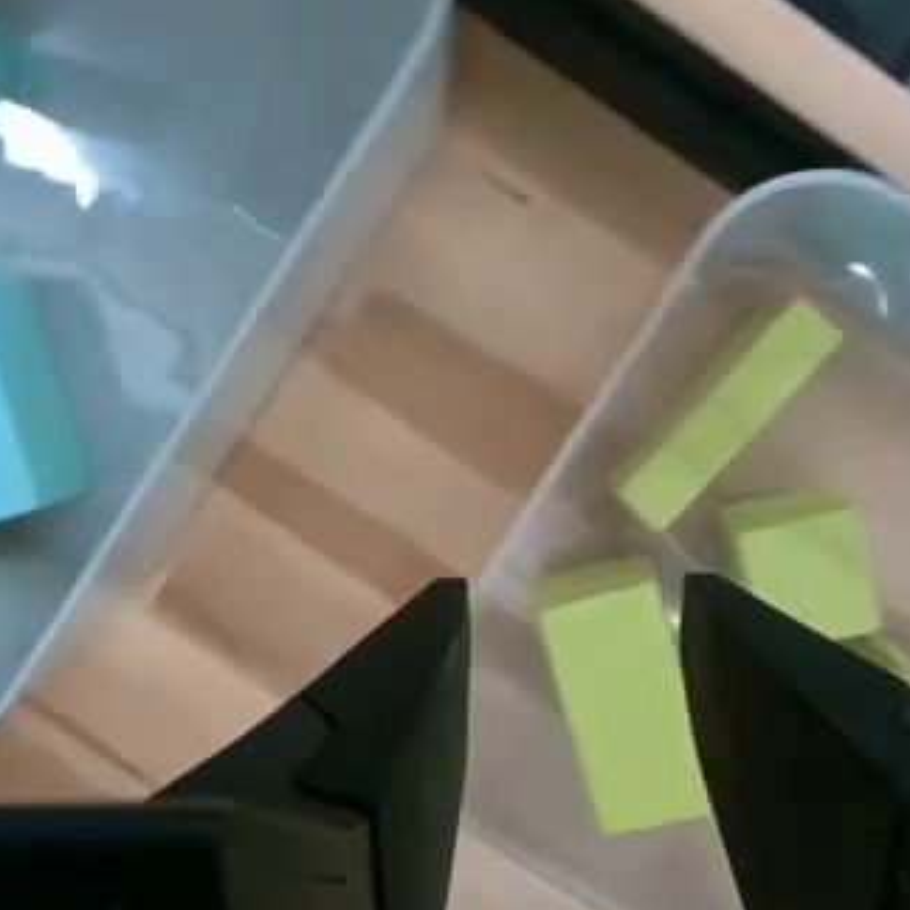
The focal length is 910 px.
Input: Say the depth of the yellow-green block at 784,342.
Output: about 20.7 cm
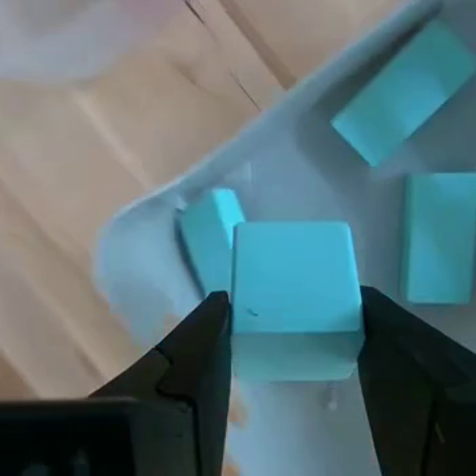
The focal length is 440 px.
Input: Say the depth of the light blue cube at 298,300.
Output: about 9.6 cm
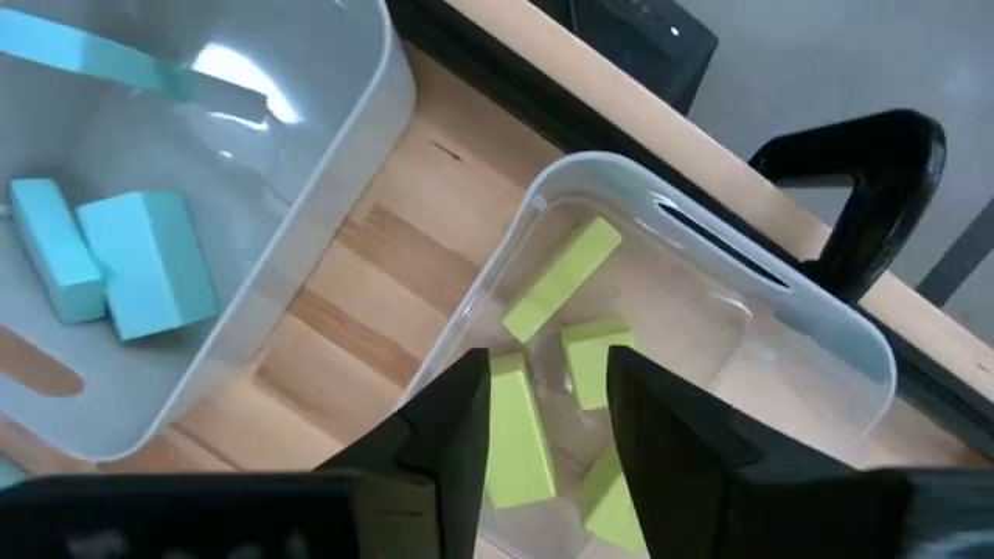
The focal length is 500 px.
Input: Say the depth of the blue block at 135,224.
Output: about 21.4 cm
